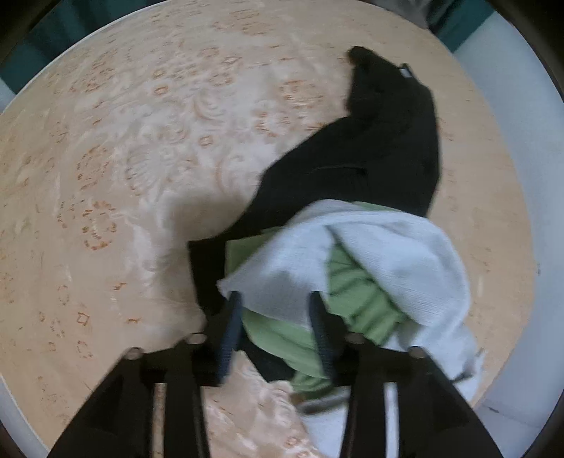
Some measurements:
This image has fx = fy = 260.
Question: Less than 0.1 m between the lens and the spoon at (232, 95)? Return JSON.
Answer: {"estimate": null}

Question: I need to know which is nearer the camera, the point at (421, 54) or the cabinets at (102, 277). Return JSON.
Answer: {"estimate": null}

